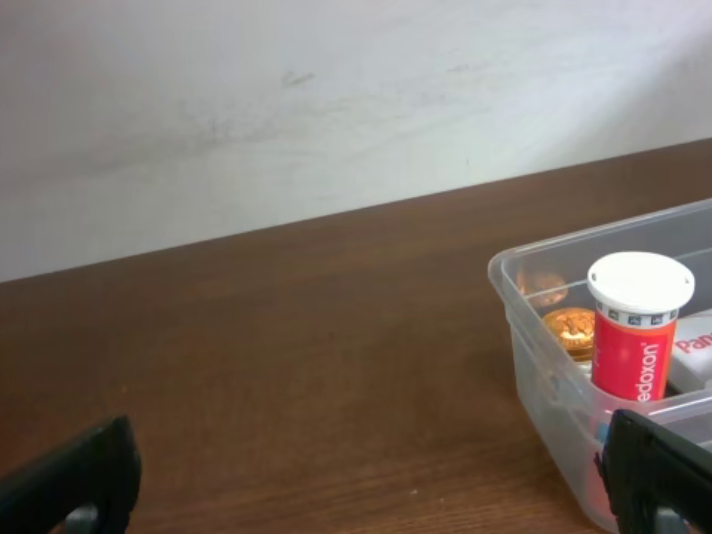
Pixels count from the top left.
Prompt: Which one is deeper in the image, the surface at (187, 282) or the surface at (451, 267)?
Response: surface at (187, 282)

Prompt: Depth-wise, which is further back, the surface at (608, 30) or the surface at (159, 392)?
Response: surface at (608, 30)

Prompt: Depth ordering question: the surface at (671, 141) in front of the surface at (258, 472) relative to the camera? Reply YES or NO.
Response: NO

